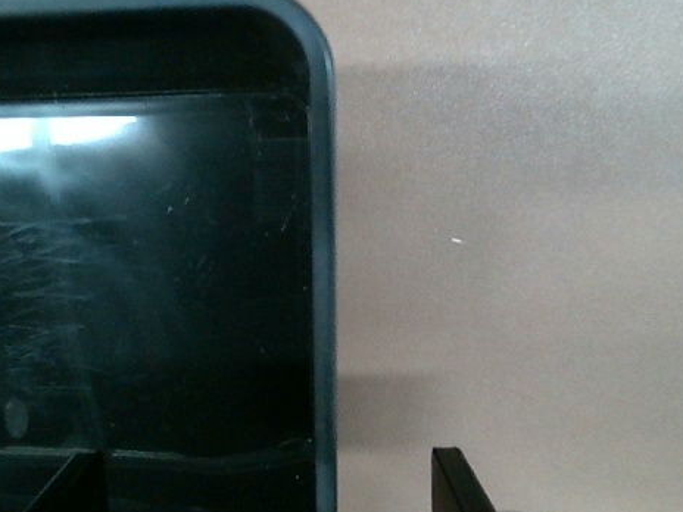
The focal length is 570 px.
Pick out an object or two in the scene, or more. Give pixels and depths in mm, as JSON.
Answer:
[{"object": "box", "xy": [321, 193], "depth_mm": 184}]

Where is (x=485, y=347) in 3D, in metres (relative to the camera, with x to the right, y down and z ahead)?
(0.050, 0.032, 0.203)

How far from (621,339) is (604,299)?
1.6 centimetres

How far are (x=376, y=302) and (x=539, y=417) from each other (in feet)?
0.239

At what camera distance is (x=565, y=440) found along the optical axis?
210 mm

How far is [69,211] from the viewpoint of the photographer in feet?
0.623

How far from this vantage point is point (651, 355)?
0.202 meters

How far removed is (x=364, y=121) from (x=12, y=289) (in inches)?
5.41

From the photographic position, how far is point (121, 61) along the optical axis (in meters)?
0.179

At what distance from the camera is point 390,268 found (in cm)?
19.8

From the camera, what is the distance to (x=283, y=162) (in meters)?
0.184

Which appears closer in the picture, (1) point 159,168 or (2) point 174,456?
(1) point 159,168

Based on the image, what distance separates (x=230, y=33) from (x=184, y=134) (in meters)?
0.035

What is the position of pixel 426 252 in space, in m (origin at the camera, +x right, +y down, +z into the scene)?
(0.029, -0.001, 0.196)

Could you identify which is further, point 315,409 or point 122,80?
point 315,409

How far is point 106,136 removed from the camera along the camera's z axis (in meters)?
0.184

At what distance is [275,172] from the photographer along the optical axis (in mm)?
185
